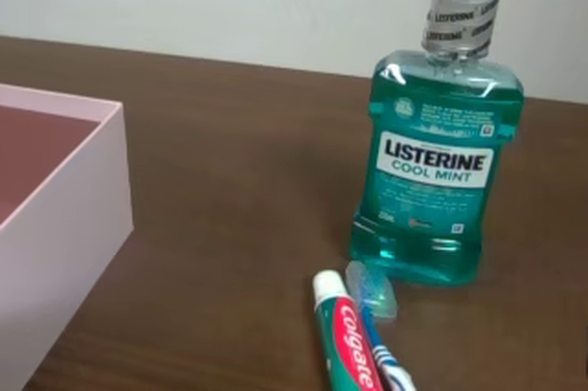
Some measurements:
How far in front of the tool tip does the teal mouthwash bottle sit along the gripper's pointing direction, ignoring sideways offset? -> 20.5 centimetres more.
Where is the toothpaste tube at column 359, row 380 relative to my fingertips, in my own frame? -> Move 4.6 centimetres right, 14.7 centimetres down and 12.8 centimetres forward.
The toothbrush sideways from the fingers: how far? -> It's 6.4 centimetres right.
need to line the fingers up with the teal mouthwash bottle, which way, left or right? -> Right for the teal mouthwash bottle.
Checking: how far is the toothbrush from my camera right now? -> 28.0 centimetres from the camera.
